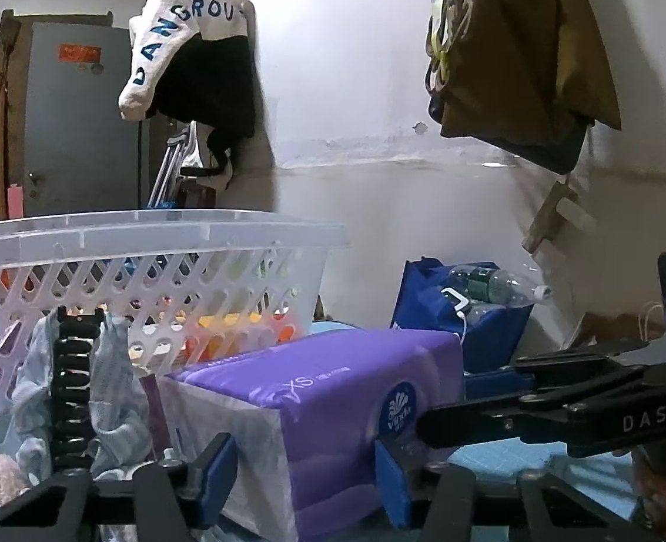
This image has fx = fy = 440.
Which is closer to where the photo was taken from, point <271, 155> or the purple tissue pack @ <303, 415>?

purple tissue pack @ <303, 415>

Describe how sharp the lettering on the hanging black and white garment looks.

The lettering is a little soft but still readable.

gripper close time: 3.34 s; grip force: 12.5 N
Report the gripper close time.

The gripper close time is 3.34 s.

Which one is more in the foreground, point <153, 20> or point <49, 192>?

point <153, 20>

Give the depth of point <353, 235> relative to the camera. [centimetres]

113

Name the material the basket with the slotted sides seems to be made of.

It seems to be made of translucent plastic.

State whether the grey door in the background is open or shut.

It looks shut.

